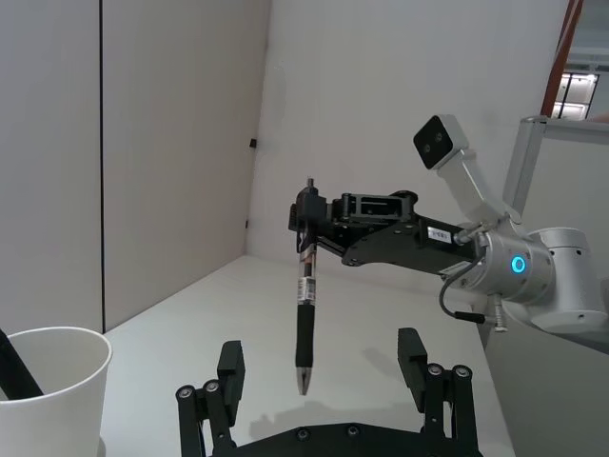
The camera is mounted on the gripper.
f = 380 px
Verify: the spot at <79, 188> has smaller depth from the camera than the pen at pixel <304, 309>.
=> no
I'd like the distance from the camera to the spot at <479, 206>. (in mm) A rough figure will do. Leave out the unit.
=> 346
Estimate the distance between the camera and the spot at <155, 139>. (in mm) A rough figure will do. Leave out the unit.
=> 505
